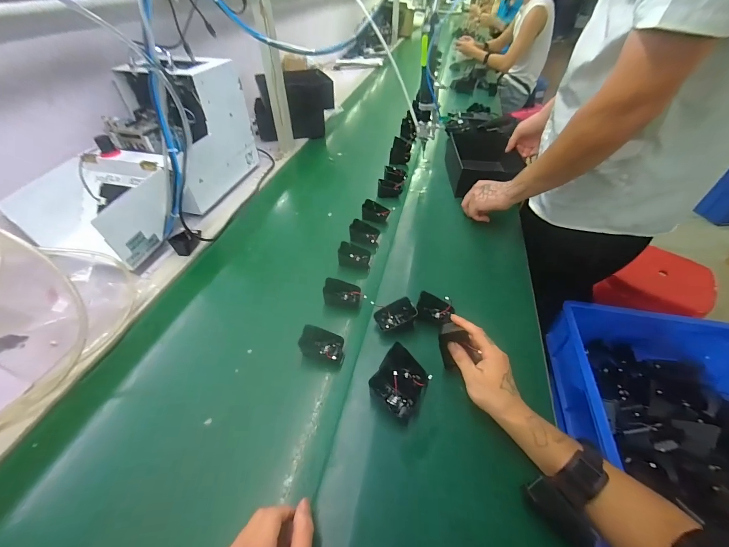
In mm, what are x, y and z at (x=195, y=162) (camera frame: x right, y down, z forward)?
(-380, -248, 692)

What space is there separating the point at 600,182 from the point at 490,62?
1.575 meters

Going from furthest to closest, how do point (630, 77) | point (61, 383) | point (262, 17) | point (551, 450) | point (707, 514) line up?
point (262, 17)
point (707, 514)
point (61, 383)
point (630, 77)
point (551, 450)

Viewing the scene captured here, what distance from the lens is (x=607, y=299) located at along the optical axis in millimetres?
1076

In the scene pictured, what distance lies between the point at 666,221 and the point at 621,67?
313mm

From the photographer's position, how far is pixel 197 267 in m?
0.629

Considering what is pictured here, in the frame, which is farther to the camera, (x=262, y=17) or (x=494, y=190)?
(x=262, y=17)

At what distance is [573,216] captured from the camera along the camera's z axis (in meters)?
0.634

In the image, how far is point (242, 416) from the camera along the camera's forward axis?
0.500 metres

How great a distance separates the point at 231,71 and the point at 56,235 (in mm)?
533

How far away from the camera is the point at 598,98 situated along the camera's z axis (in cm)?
44.7

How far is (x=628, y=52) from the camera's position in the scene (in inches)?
15.85

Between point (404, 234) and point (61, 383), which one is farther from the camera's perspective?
point (404, 234)

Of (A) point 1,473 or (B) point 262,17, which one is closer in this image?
(A) point 1,473

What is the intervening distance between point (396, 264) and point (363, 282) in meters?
0.092

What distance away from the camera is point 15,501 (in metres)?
0.377

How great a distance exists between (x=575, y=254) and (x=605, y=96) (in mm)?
386

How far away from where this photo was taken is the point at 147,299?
55.7 centimetres

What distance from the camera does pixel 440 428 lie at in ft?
1.407

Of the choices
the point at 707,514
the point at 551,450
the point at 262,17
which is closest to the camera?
the point at 551,450

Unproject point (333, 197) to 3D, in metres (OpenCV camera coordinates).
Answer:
(-0.083, -0.206, 0.836)

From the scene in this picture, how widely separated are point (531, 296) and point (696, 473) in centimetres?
37.3

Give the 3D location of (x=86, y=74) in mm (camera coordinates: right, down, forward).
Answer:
(-582, -416, 645)
